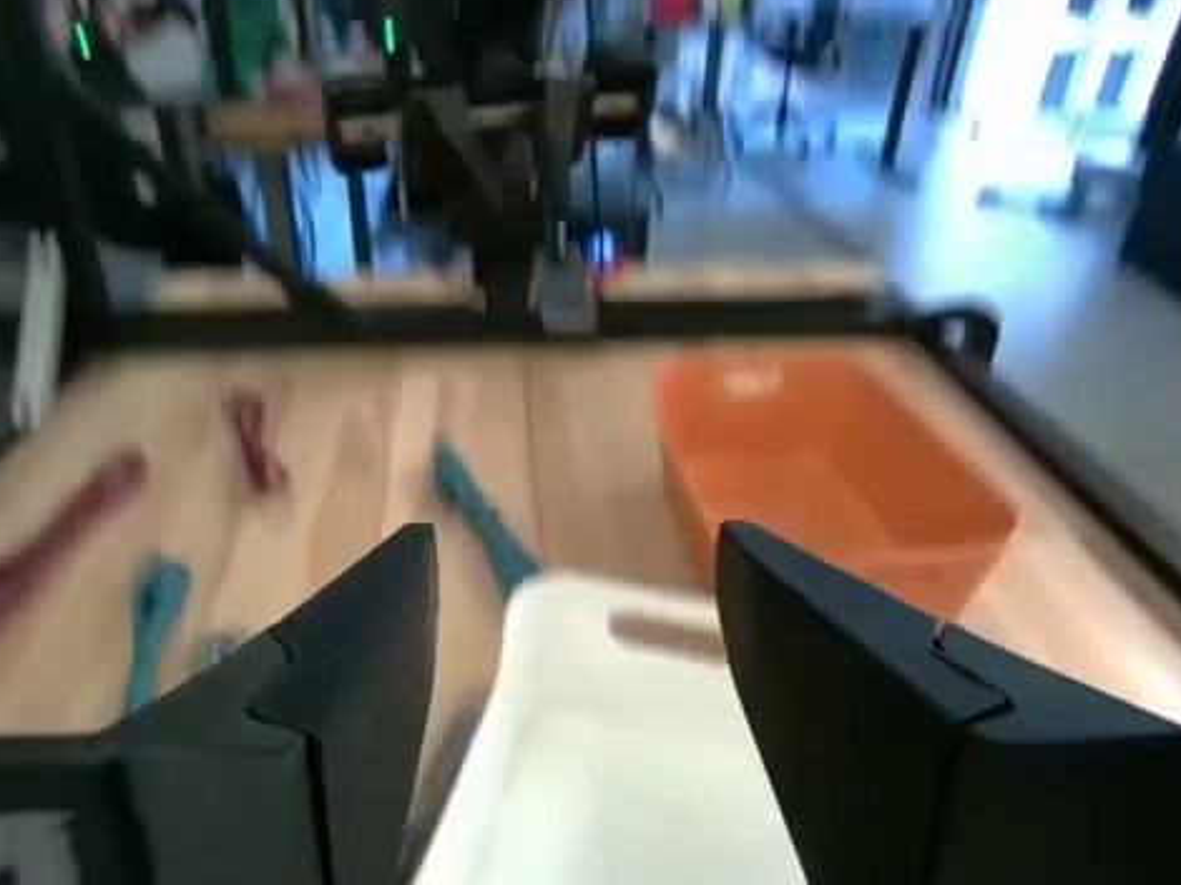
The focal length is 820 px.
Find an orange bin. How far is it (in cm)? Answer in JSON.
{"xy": [805, 456], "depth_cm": 56.9}
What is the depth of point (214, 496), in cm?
53.7
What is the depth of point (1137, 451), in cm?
211.6
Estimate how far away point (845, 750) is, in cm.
7.5
